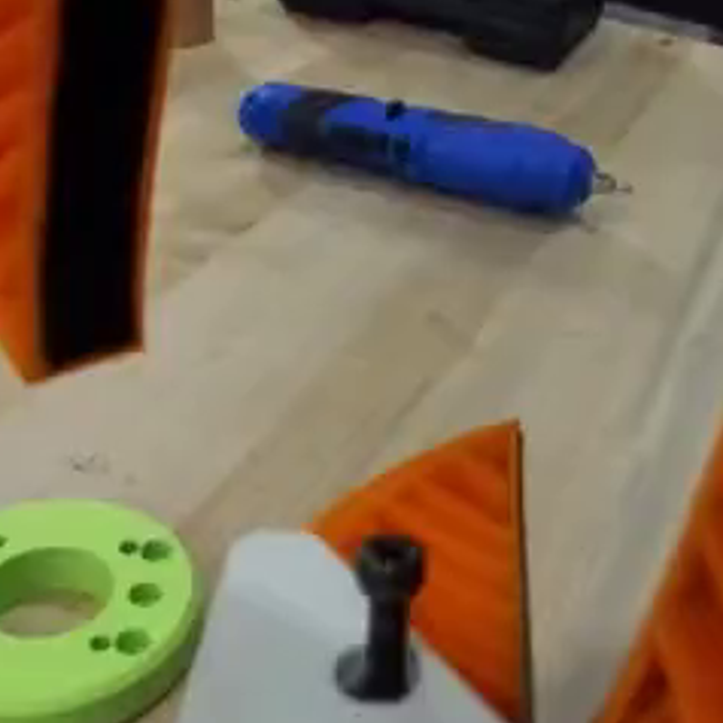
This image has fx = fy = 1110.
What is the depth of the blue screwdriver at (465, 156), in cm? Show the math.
Real span ≈ 21.8 cm
Opposite edges: (237, 111), (604, 184)
Span in the image = √((604 - 237)² + (184 - 111)²) = 374 px
Distance from the camera = focal length · real span / span in the image = 1110 · 21.8 / 374 = 64.7 cm
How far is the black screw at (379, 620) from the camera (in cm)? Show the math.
Real span ≈ 2.5 cm
Opposite edges: (372, 703), (387, 537)
Span in the image = √((387 - 372)² + (703 - 537)²) = 167 px
Distance from the camera = focal length · real span / span in the image = 1110 · 2.5 / 167 = 16.6 cm
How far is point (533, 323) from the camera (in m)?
0.537
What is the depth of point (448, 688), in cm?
16.4
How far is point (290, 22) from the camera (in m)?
0.849
